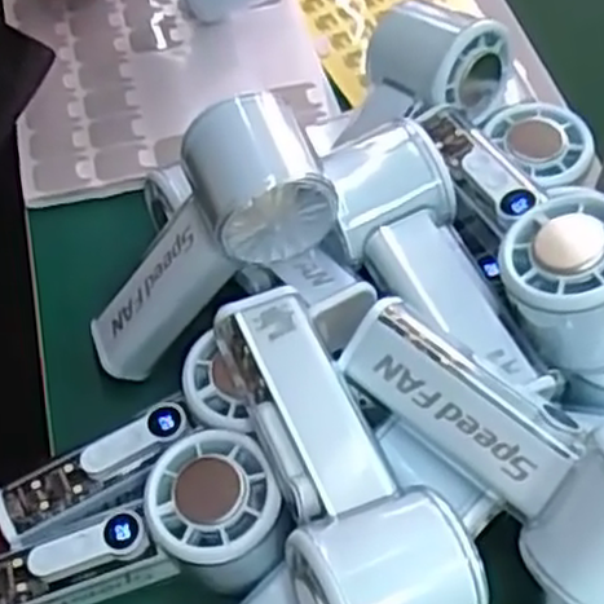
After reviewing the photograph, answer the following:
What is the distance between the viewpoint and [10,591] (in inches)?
15.29

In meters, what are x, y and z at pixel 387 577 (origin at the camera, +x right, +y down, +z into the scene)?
(0.031, 0.100, 0.342)

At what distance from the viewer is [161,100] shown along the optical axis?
601 mm

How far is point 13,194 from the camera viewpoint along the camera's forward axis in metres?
0.542

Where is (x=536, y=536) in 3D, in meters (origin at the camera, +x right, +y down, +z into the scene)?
(0.087, 0.088, 0.359)

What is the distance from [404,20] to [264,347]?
209mm

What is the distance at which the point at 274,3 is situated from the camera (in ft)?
2.099

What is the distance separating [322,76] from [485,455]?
1.040 ft

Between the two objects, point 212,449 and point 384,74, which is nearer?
point 212,449

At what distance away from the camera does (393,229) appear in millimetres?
443

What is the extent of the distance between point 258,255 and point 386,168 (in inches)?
3.01

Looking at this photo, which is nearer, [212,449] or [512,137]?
[212,449]

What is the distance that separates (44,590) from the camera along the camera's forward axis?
0.387 m

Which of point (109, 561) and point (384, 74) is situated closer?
point (109, 561)

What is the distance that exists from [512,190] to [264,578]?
20.3 centimetres

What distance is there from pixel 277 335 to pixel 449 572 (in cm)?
11.5

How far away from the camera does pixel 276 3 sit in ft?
2.102

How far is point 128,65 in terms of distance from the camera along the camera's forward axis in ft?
2.039

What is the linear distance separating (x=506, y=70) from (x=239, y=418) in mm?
240

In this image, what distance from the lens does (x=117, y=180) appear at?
0.554 metres

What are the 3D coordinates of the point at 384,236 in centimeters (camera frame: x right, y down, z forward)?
(3.8, -3.0, 44.1)
